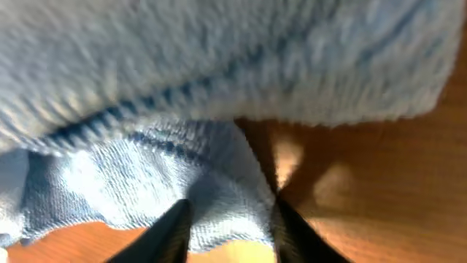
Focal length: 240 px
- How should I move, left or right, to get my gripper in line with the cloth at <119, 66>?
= left
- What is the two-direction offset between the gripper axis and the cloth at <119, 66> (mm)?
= 38 left; 58 up
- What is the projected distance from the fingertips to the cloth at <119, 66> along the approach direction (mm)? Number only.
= 9
